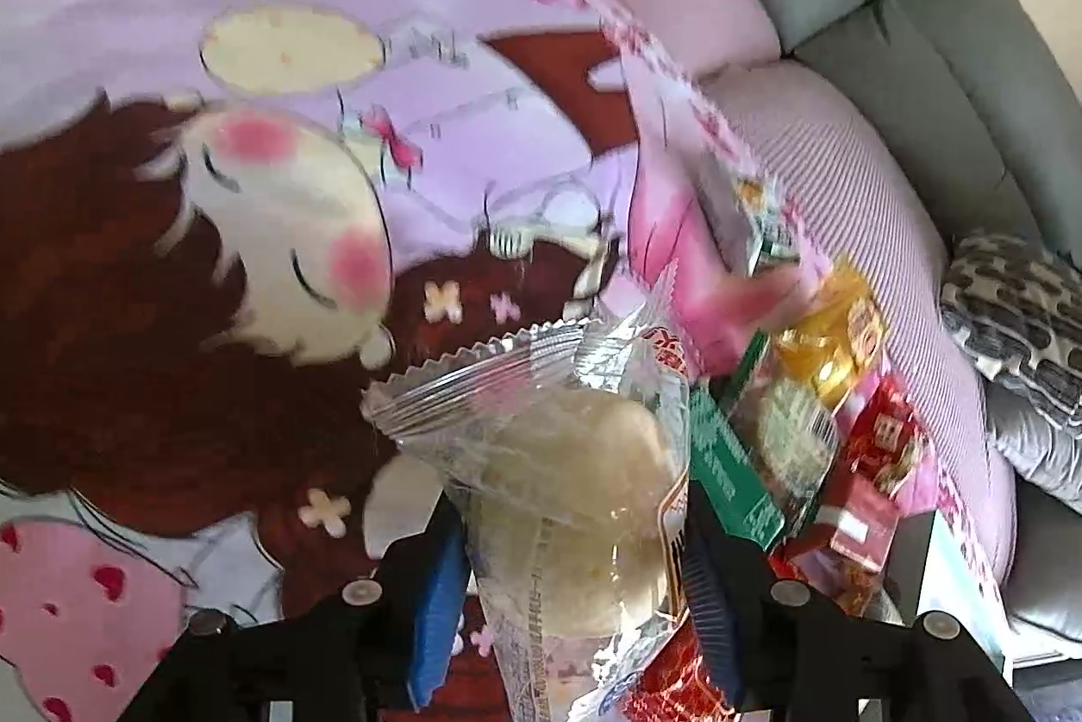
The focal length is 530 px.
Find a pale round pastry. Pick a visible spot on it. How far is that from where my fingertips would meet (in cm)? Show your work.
Where the fingertips would meet: pixel (568, 496), depth ≈ 13.1 cm
Pale round pastry: pixel (578, 475), depth ≈ 9.9 cm
Ahead = object depth - fingertip depth = 9.9 - 13.1 = -3.2 cm
Right of the fingertips ≈ 0.2 cm
Down from the fingertips ≈ -1.3 cm
Total distance = sqrt(ahead^2 + right^2 + down^2) = sqrt((-3.2)^2 + 0.2^2 + (-1.3)^2) = 3.5 cm
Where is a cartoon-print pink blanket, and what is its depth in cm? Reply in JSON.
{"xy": [248, 160], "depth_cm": 13.2}
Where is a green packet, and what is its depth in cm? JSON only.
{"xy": [746, 511], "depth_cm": 18.0}
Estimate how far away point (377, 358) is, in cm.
15.0
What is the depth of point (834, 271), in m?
0.290
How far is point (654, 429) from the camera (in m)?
0.107
